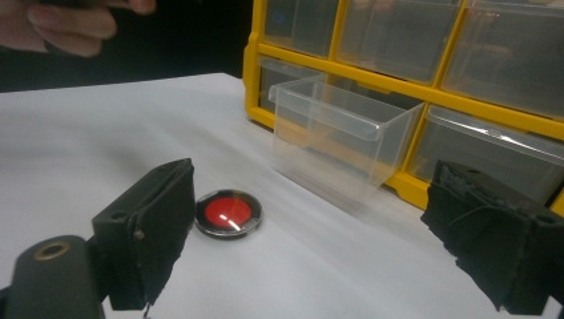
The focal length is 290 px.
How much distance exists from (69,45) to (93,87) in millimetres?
353

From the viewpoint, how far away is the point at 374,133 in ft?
0.734

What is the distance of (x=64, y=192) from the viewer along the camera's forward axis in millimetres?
269

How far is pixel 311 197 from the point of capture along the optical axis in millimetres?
305

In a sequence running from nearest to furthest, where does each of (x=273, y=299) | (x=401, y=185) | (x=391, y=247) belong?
1. (x=273, y=299)
2. (x=391, y=247)
3. (x=401, y=185)

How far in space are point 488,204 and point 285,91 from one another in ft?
0.732

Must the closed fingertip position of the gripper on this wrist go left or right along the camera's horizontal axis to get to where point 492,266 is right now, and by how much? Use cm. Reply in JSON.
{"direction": "right", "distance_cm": 4.1}

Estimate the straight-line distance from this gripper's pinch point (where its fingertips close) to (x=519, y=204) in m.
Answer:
0.066

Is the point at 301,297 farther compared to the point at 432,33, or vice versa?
the point at 432,33

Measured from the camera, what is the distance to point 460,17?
24.5 cm

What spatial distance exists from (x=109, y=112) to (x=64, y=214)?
0.242 meters

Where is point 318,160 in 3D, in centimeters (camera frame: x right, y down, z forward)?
(3.6, 0.1, 28.1)

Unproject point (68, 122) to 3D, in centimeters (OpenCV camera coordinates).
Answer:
(-29.1, -4.9, 39.2)

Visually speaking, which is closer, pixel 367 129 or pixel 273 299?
pixel 273 299

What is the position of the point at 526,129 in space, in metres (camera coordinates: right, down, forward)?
(0.200, -0.024, 0.234)

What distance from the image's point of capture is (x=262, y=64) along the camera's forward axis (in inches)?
16.13

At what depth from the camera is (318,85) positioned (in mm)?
325

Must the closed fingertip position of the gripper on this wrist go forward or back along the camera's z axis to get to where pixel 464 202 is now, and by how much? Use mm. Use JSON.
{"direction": "back", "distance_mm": 38}

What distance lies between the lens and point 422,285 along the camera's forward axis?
22.0 centimetres

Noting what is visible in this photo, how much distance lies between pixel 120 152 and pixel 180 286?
0.211 m

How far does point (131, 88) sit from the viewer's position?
548mm

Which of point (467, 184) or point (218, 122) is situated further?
point (218, 122)

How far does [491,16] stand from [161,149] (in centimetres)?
35.8

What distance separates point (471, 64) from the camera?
25.2 cm

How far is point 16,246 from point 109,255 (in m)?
0.219

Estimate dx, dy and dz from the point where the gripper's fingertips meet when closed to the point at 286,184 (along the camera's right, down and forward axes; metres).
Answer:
(-0.003, 0.021, 0.210)

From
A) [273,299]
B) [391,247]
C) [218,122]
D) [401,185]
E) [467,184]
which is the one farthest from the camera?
[218,122]
